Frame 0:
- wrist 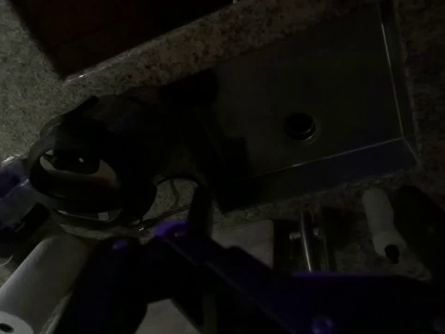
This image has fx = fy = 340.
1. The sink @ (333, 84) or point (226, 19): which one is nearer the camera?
Point (226, 19).
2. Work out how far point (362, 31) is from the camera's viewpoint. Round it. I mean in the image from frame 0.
79 cm.
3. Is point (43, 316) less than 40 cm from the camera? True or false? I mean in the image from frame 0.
False.
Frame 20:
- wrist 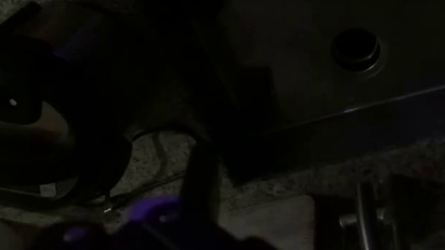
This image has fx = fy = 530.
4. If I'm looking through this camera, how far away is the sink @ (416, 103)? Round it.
95 cm.
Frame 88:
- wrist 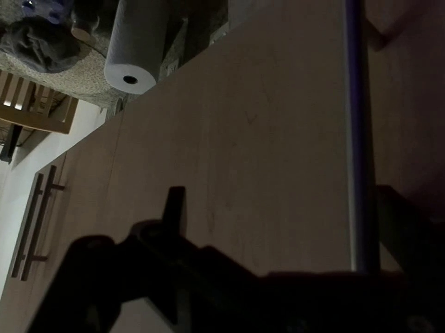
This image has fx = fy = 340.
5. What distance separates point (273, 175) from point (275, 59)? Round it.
9 cm.
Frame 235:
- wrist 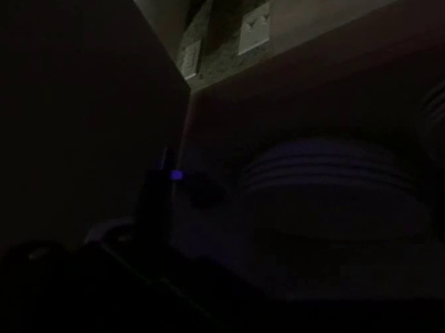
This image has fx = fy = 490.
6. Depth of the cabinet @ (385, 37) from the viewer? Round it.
43 cm.
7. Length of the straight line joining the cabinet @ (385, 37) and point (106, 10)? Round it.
26 cm.
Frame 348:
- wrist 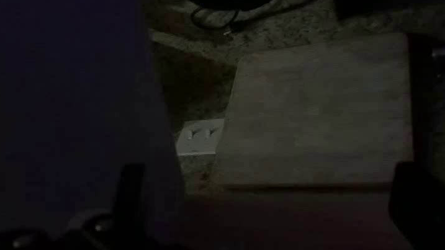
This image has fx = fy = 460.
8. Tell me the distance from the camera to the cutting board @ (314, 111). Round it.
96 cm.
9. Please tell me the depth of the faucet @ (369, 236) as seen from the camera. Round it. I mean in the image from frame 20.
59 cm.
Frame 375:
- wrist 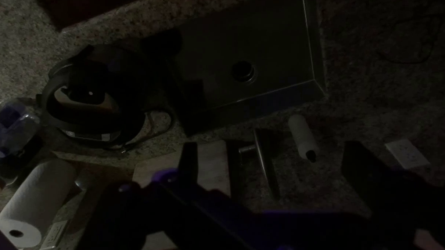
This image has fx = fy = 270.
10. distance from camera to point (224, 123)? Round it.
104 cm.
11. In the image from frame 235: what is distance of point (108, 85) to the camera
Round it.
47 cm.
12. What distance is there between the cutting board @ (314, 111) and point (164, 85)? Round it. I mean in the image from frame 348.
50 cm.
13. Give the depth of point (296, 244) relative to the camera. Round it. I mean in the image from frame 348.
48 cm.
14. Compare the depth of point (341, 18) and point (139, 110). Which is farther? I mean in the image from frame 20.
Point (341, 18).
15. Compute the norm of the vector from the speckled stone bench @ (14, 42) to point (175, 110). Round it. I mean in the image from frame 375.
51 cm.
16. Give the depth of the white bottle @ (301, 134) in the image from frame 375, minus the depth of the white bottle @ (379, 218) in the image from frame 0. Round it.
14 cm.
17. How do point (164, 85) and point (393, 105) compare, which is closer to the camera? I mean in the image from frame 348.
Point (393, 105).
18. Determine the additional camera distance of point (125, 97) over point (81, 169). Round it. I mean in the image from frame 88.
81 cm.
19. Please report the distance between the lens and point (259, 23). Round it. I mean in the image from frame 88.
29 cm.
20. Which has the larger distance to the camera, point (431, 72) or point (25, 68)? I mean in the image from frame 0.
Point (25, 68).
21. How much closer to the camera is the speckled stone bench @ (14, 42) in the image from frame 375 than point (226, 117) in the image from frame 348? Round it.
24 cm.
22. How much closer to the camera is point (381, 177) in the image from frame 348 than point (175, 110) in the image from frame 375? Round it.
15 cm.
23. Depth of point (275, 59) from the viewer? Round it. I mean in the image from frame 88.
26 cm.
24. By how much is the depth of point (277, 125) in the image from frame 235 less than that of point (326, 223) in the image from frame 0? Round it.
34 cm.
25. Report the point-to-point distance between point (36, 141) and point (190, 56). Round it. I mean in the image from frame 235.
97 cm.
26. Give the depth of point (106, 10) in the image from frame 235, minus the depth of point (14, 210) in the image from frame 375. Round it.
-40 cm.
